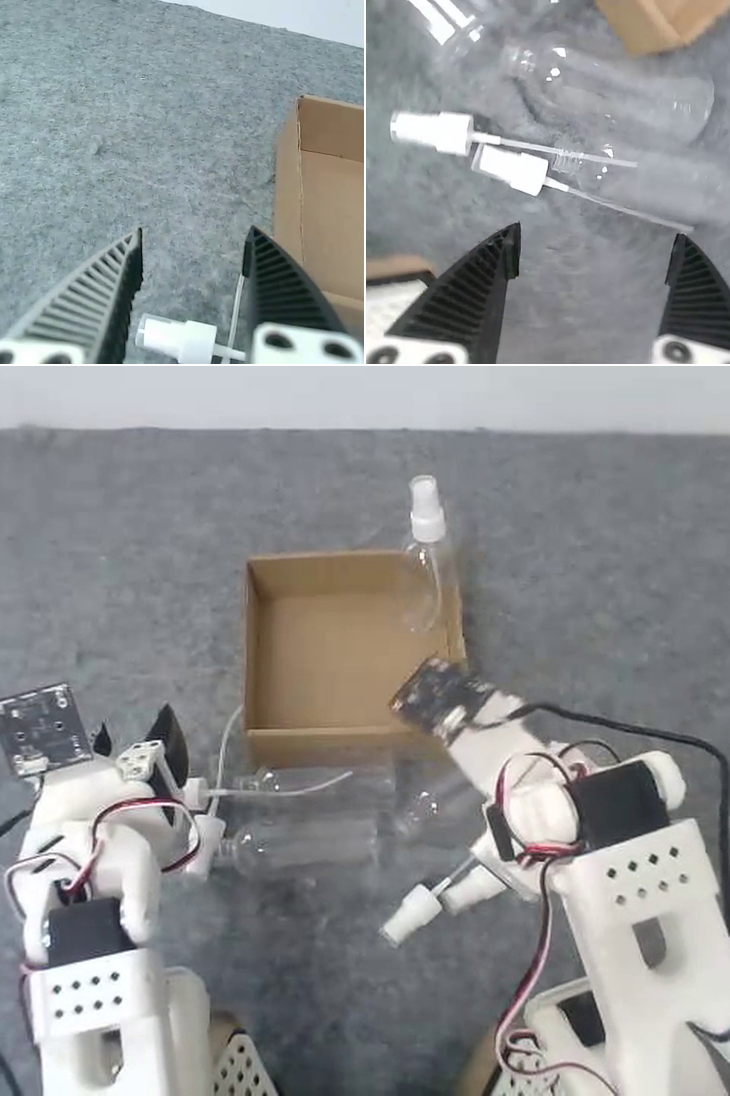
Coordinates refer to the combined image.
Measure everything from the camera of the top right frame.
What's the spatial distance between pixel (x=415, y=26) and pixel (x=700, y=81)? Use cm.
17.9 centimetres

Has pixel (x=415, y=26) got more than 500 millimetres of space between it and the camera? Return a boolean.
False

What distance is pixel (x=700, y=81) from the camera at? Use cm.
22.1 centimetres

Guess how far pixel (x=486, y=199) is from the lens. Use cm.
22.4 centimetres

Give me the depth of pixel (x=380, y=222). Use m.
0.220 metres

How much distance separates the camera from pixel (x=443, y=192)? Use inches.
8.7 inches

